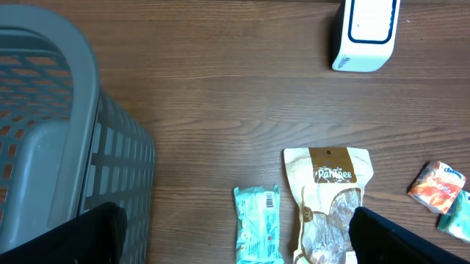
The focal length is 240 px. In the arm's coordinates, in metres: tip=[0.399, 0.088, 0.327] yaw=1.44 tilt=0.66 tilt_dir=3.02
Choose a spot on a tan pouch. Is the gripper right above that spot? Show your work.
Tan pouch: pixel (328, 198)
Going straight down, the gripper lands at: (236, 190)
Error right in the picture ≈ 0.149 m
Error up in the picture ≈ -0.010 m
Picture right, in the arm's axes = (cos(yaw), sin(yaw)) = (cos(1.44), sin(1.44)) = (0.130, 0.991)
Picture up, in the arm's axes = (-sin(yaw), cos(yaw)) = (-0.991, 0.130)
Move = error right × picture right + error up × picture up = 0.149 × (0.130, 0.991) + (-0.010) × (-0.991, 0.130) = (0.029, 0.146) m
Goal = tip + move = (0.399, 0.088) + (0.029, 0.146) = (0.428, 0.234) m
Distance to move = √(0.029² + 0.146²) = 0.149 m
Lined up (within 0.02 m)? 0.149 ≥ 0.02, so no
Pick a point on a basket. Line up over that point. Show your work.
Basket: pixel (73, 147)
Going straight down, the gripper lands at: (236, 190)
Error right in the picture ≈ -0.089 m
Error up in the picture ≈ 0.032 m
Picture right, in the arm's axes = (cos(yaw), sin(yaw)) = (cos(1.44), sin(1.44)) = (0.130, 0.991)
Picture up, in the arm's axes = (-sin(yaw), cos(yaw)) = (-0.991, 0.130)
Move = error right × picture right + error up × picture up = -0.089 × (0.130, 0.991) + 0.032 × (-0.991, 0.130) = (-0.043, -0.084) m
Goal = tip + move = (0.399, 0.088) + (-0.043, -0.084) = (0.356, 0.004) m
Distance to move = √((-0.043)² + (-0.084)²) = 0.094 m
Lined up before moving (within 0.02 m)? 0.094 ≥ 0.02, so no
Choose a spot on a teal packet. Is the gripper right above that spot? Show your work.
Teal packet: pixel (258, 224)
Going straight down, the gripper lands at: (236, 190)
Error right in the picture ≈ 0.038 m
Error up in the picture ≈ -0.053 m
Picture right, in the arm's axes = (cos(yaw), sin(yaw)) = (cos(1.44), sin(1.44)) = (0.130, 0.991)
Picture up, in the arm's axes = (-sin(yaw), cos(yaw)) = (-0.991, 0.130)
Move = error right × picture right + error up × picture up = 0.038 × (0.130, 0.991) + (-0.053) × (-0.991, 0.130) = (0.057, 0.031) m
Goal = tip + move = (0.399, 0.088) + (0.057, 0.031) = (0.456, 0.119) m
Distance to move = √(0.057² + 0.031²) = 0.065 m
Lined up (within 0.02 m)? 0.065 ≥ 0.02, so no
